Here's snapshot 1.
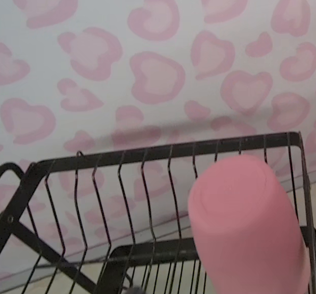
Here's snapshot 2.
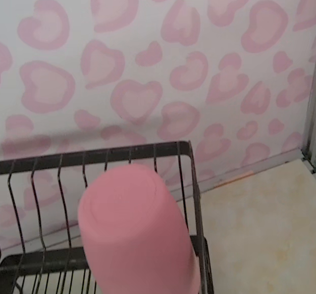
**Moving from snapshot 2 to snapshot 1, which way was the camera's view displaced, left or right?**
left

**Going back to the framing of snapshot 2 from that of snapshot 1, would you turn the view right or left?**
right

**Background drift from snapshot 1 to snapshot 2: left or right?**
left

